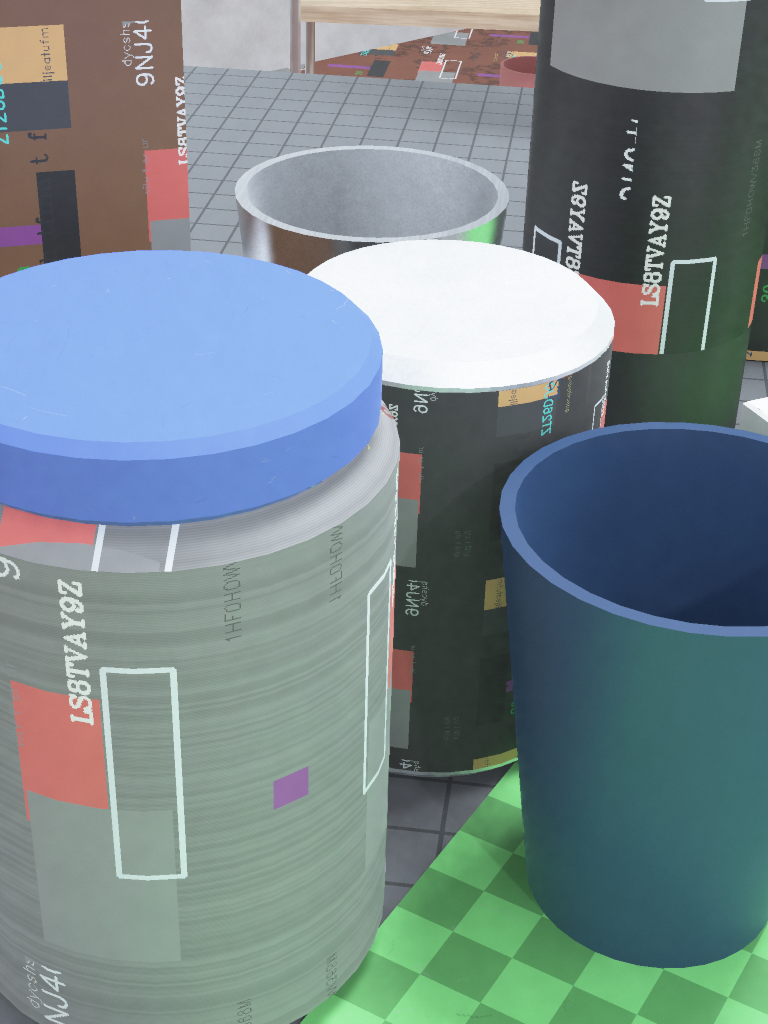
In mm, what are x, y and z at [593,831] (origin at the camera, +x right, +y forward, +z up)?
(41, 318, -63)

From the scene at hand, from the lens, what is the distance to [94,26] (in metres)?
0.322

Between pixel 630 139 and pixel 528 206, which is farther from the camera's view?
pixel 528 206

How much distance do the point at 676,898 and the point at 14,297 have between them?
0.567 ft

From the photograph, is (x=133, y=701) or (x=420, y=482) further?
(x=420, y=482)

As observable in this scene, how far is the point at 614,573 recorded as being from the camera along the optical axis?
353 mm

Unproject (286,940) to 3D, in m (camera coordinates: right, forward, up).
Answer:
(-0.018, 0.301, -0.080)

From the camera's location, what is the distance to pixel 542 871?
34.1cm

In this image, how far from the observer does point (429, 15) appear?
1735 millimetres

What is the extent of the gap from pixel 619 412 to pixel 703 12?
0.125 meters

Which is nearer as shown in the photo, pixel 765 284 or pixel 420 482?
pixel 420 482

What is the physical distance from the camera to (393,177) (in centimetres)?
46.3

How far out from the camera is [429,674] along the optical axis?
0.364 metres

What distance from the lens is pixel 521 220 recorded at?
2.299ft

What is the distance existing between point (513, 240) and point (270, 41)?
2664 millimetres

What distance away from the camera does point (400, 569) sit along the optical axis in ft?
1.152

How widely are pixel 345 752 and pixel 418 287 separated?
0.384 ft
